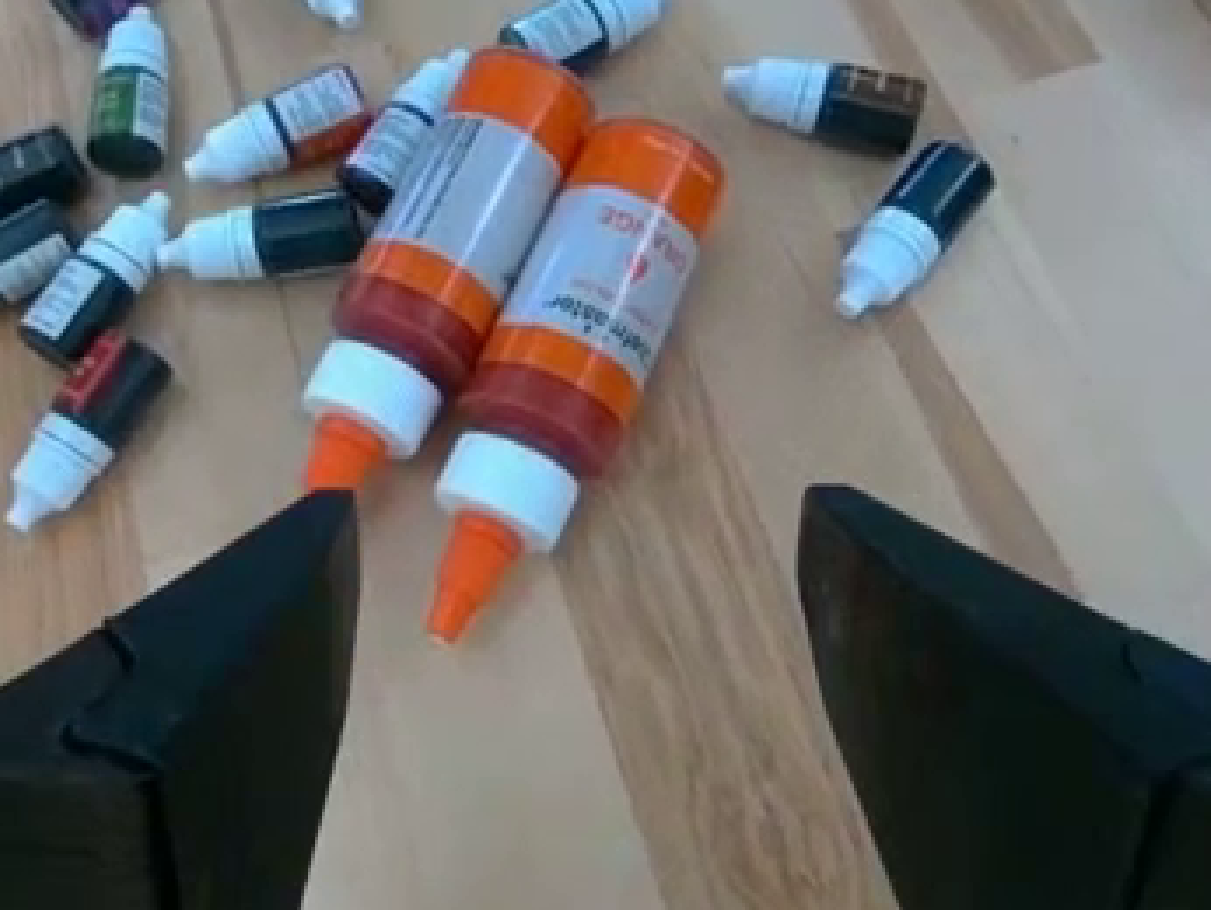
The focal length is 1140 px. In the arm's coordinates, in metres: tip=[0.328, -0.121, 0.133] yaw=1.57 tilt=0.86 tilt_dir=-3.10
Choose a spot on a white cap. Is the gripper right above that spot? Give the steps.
White cap: at (362, 386)
Going straight down, the gripper lands at: (571, 771)
Gap right in the picture: about -0.041 m
Gap up in the picture: about 0.071 m
Picture right, in the arm's axes = (cos(yaw), sin(yaw)) = (cos(1.57), sin(1.57)) = (0.001, 1.000)
Picture up, in the arm's axes = (-sin(yaw), cos(yaw)) = (-1.000, 0.001)
Move = gap right * picture right + gap up * picture up = -0.041 * (0.001, 1.000) + 0.071 * (-1.000, 0.001) = (-0.071, -0.041) m
Goal = tip + move = (0.328, -0.121) + (-0.071, -0.041) = (0.257, -0.162) m
Length of the move = sqrt((-0.071)^2 + (-0.041)^2) = 0.082 m
Lined up (within 0.02 m)? 0.082 >= 0.02, so no
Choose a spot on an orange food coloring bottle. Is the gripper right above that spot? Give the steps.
Orange food coloring bottle: at (572, 348)
Going straight down, the gripper lands at: (571, 771)
Gap right in the picture: about 0.003 m
Gap up in the picture: about 0.076 m
Picture right, in the arm's axes = (cos(yaw), sin(yaw)) = (cos(1.57), sin(1.57)) = (0.001, 1.000)
Picture up, in the arm's axes = (-sin(yaw), cos(yaw)) = (-1.000, 0.001)
Move = gap right * picture right + gap up * picture up = 0.003 * (0.001, 1.000) + 0.076 * (-1.000, 0.001) = (-0.076, 0.003) m
Goal = tip + move = (0.328, -0.121) + (-0.076, 0.003) = (0.252, -0.118) m
Length of the move = sqrt((-0.076)^2 + 0.003^2) = 0.076 m
Lined up (within 0.02 m)? 0.076 >= 0.02, so no
